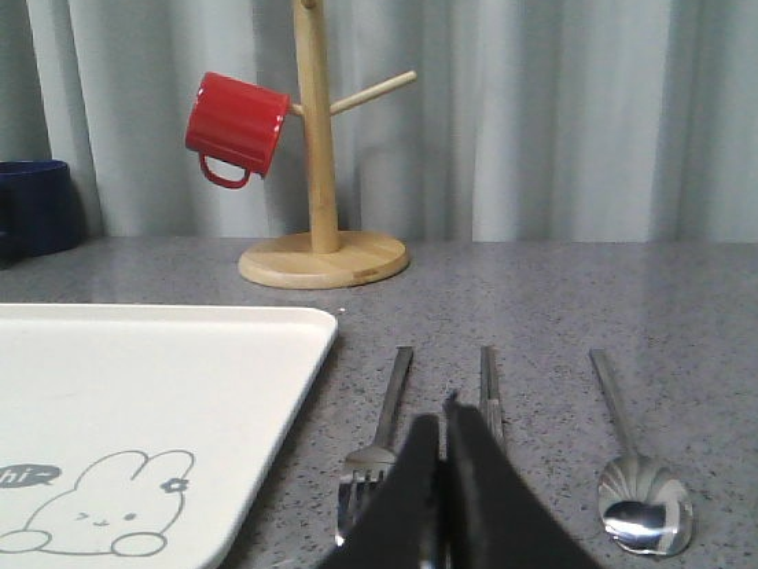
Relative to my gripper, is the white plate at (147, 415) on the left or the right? left
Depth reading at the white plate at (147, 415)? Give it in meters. 0.356 m
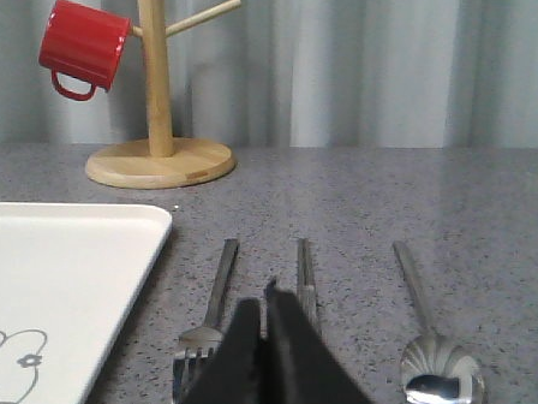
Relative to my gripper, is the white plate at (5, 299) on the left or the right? left
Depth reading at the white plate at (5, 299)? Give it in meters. 0.355 m
